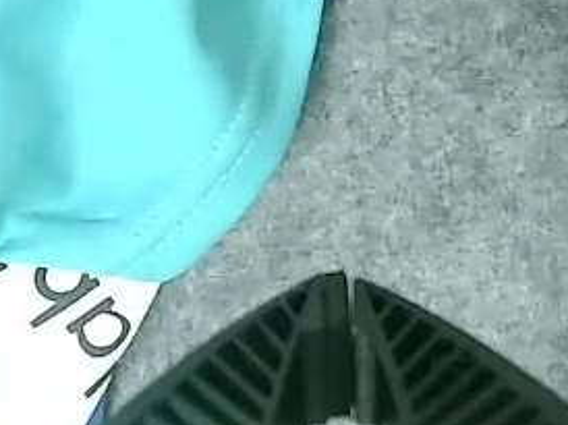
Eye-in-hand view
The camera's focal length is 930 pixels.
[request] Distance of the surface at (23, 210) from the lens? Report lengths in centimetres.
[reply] 21.9 cm
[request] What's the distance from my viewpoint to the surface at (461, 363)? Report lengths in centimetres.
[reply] 11.0 cm
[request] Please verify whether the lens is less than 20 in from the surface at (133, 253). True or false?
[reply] true
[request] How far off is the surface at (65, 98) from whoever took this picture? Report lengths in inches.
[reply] 8.3 in
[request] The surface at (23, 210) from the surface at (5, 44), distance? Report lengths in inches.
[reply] 1.5 in
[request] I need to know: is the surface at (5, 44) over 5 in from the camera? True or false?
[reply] true
